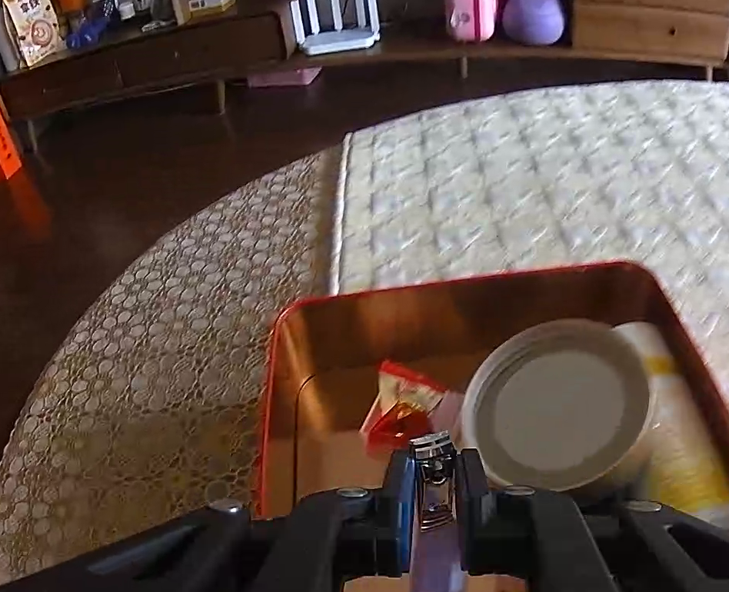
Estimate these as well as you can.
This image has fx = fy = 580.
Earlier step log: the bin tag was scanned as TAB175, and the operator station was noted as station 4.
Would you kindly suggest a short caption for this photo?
Gripper at work above a tabletop
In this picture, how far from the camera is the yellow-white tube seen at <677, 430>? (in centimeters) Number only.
19.6
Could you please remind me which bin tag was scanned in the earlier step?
TAB175
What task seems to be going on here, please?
Placing or picking up a small item with a gripper
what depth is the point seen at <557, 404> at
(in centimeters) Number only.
21.1
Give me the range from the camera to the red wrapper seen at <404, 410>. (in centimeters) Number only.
25.0
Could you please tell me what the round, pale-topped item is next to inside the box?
It is next to a yellow and white item.
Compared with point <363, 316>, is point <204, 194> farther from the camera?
Yes
